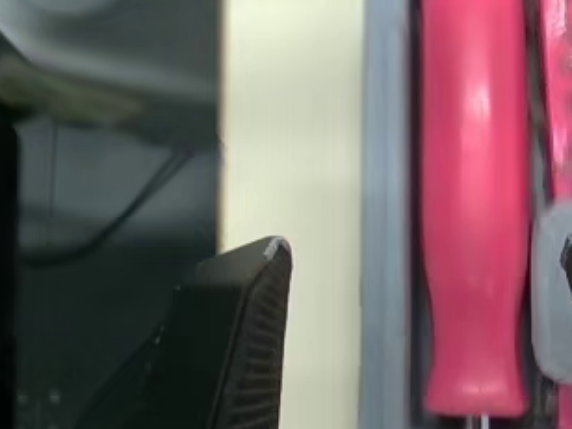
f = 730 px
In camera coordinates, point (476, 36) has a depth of 14.2 cm.
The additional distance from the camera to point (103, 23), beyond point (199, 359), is 20.7 cm.
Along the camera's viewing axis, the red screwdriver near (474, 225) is 13.7 cm out.
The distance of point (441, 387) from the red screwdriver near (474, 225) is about 3.1 cm.
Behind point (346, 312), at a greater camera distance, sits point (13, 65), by 11.0 cm.
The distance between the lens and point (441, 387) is 13.3 cm.
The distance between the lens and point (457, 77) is 14.2 cm.
